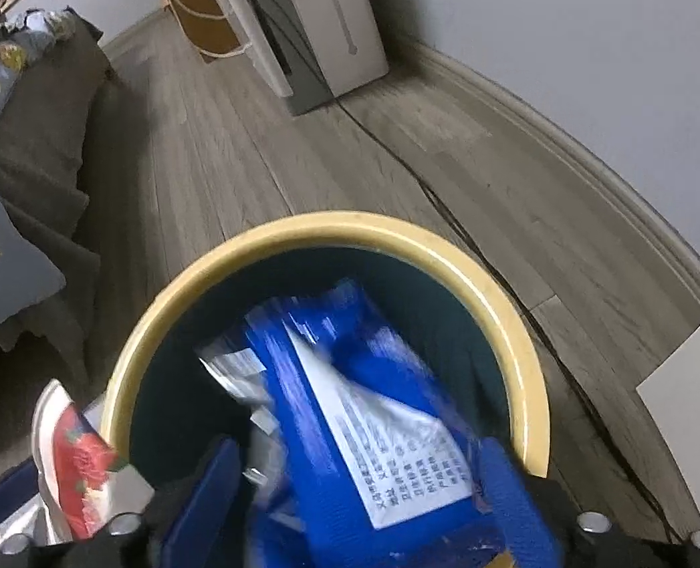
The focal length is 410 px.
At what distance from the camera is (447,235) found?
21.62 inches

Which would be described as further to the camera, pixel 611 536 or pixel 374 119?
pixel 374 119

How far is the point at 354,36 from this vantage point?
720 millimetres

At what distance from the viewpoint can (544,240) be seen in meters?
0.499

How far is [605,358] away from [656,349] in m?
0.072

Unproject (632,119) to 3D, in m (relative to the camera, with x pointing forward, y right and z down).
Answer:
(0.357, 0.312, -0.198)

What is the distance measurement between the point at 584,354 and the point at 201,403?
39.9cm

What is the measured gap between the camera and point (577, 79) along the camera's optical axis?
0.408 meters

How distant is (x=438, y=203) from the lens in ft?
1.919

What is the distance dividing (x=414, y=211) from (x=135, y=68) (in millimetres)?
1742

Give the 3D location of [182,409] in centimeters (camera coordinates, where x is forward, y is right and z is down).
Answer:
(27.1, -12.2, 8.8)

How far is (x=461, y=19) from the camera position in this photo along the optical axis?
0.549 metres

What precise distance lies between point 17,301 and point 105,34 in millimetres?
2728

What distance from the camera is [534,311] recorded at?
0.454 metres

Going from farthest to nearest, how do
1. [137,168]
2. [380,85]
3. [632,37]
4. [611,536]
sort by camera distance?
1. [137,168]
2. [380,85]
3. [632,37]
4. [611,536]

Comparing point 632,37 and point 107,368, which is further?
point 107,368

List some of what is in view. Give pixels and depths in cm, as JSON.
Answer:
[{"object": "blue packet", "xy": [365, 424], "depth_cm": 10.4}, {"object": "cup", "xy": [71, 458], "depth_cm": 12.5}]

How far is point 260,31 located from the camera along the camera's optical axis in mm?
646
